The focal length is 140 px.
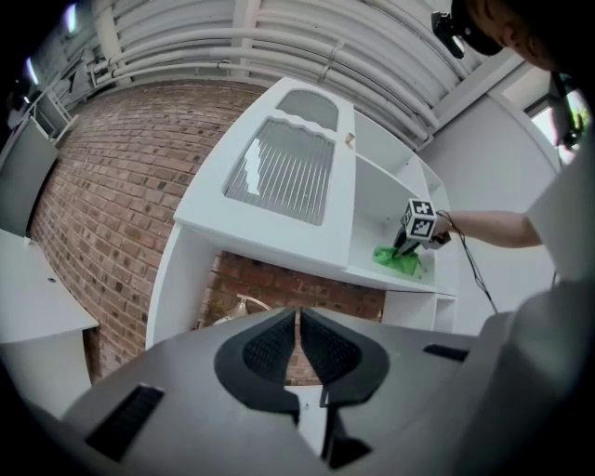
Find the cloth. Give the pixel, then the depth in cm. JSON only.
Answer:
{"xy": [399, 261], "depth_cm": 38.2}

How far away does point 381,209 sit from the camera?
0.542m

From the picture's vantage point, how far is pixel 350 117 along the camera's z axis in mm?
372

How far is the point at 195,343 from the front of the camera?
0.165ft

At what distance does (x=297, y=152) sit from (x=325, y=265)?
240 mm

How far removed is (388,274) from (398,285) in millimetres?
268

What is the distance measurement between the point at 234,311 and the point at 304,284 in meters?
0.299

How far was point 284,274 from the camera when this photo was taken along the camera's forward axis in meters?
0.524

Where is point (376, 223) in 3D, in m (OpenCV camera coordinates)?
(0.386, -0.070, 0.626)

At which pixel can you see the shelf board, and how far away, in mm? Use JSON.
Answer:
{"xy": [390, 278], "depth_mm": 282}

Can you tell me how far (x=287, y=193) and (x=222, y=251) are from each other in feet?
1.226

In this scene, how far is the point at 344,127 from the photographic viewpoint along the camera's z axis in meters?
0.341

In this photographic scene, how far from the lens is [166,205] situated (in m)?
0.452

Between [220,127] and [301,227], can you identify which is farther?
[220,127]

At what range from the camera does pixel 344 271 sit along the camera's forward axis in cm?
24.8

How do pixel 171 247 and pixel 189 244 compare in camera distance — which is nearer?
pixel 171 247

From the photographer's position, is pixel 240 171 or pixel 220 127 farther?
pixel 220 127

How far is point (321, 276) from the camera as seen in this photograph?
0.545m

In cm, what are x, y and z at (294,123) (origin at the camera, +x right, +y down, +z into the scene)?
(-0.5, -28.4, 29.0)
